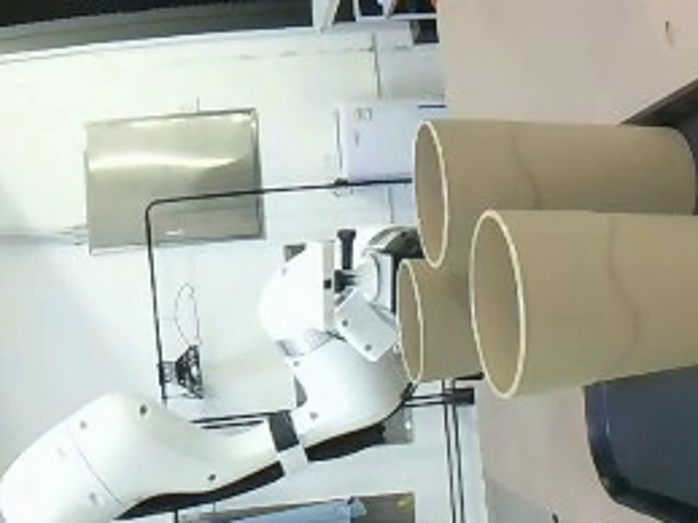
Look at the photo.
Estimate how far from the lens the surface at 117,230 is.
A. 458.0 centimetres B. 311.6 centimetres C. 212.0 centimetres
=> A
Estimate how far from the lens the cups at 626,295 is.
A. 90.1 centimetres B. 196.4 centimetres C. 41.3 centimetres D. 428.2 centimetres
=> C
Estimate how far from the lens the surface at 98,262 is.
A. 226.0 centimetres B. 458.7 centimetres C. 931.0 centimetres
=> B
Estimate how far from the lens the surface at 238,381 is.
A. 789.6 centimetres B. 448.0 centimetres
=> B
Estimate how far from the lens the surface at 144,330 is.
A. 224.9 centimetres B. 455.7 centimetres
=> B
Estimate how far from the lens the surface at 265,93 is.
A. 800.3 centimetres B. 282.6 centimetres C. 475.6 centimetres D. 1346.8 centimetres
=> C
